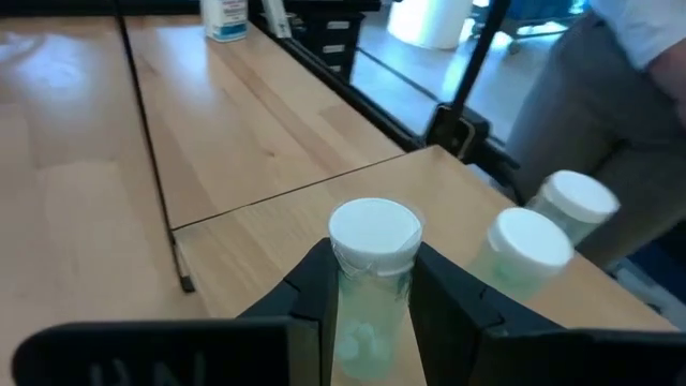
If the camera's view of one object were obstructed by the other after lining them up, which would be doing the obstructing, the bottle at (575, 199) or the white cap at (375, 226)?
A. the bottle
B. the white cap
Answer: B
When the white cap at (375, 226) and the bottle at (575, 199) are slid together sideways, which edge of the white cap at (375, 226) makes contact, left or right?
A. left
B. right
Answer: B
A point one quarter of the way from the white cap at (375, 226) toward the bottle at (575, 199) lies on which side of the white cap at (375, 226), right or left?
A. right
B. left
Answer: A
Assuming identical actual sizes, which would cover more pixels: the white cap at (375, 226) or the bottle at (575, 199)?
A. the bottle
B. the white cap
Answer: B
